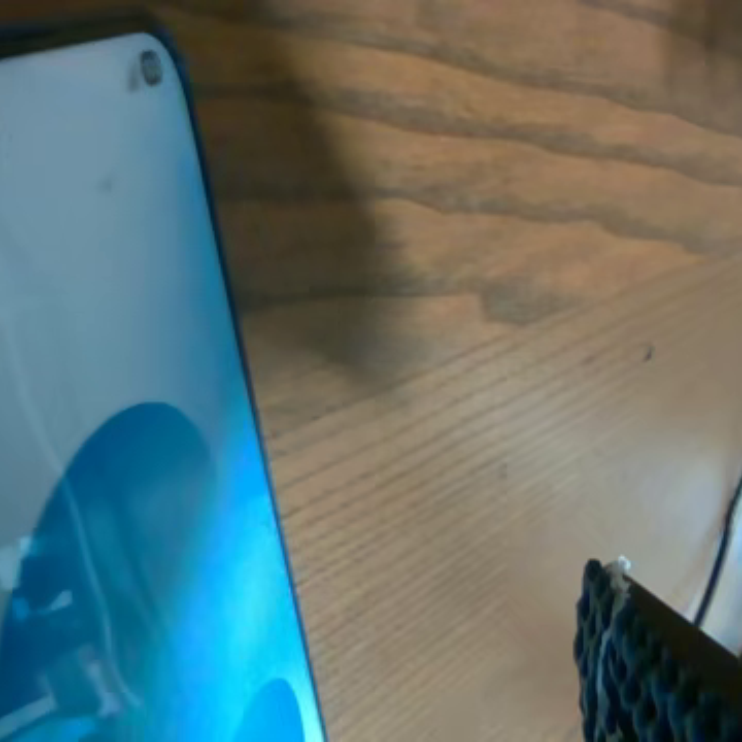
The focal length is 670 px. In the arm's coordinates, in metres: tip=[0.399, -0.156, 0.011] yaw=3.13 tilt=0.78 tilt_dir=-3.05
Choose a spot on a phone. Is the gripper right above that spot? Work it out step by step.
Phone: pixel (1, 559)
Spot straight below the gripper: (284, 543)
Error right in the picture: about -0.040 m
Error up in the picture: about 0.021 m (as if seen from straight overhead; perspective puts the point's pixel below the landing spot)
Picture right, in the arm's axes = (cos(yaw), sin(yaw)) = (cos(3.13), sin(3.13)) = (-1.000, 0.012)
Picture up, in the arm's axes = (-sin(yaw), cos(yaw)) = (-0.012, -1.000)
Move = error right * picture right + error up * picture up = -0.040 * (-1.000, 0.012) + 0.021 * (-0.012, -1.000) = (0.040, -0.021) m
Target = tip + move = (0.399, -0.156) + (0.040, -0.021) = (0.439, -0.177) m
Distance to move = sqrt(0.040^2 + (-0.021)^2) = 0.045 m
Lined up (within 0.02 m)? 0.045 >= 0.02, so no
